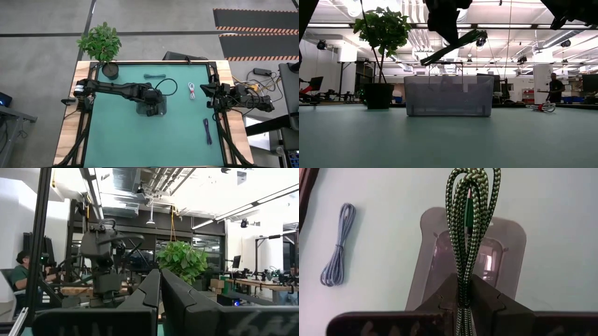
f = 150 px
closest to cam between the surface at (430,269) and the surface at (517,227)? Answer in a sentence. -> In the comparison between the surface at (430,269) and the surface at (517,227), the closer to the camera is the surface at (517,227).
closest to cam between the surface at (486,218) and the surface at (570,275)? Answer in a sentence. -> In the comparison between the surface at (486,218) and the surface at (570,275), the closer to the camera is the surface at (486,218).
closest to cam between the surface at (312,281) and the surface at (567,178)? Answer in a sentence. -> In the comparison between the surface at (312,281) and the surface at (567,178), the closer to the camera is the surface at (567,178).
Depth reading at the surface at (421,292)? Measure in millimeters. Roughly is fine. Answer in a sentence. -> The surface at (421,292) lies at roughly 283 millimeters from the camera.
I'd like to know the distance between the surface at (517,227) and the surface at (430,269). Measure in millimeters. Roughly is fine. Answer in a sentence. -> Taking depth into account, the surface at (517,227) and the surface at (430,269) are 164 millimeters apart.
Straight-line distance, the surface at (570,275) to the surface at (421,292)? Measure in millimeters. Roughly is fine. Answer in a sentence. -> Measured in 3D, the distance from the surface at (570,275) to the surface at (421,292) is 261 millimeters.
How far would I have to move to get from the surface at (567,178) to the surface at (312,281) in a straight line? Measure in millimeters. Roughly is fine. Answer in a sentence. -> The surface at (567,178) and the surface at (312,281) sit about 543 millimeters from each other.
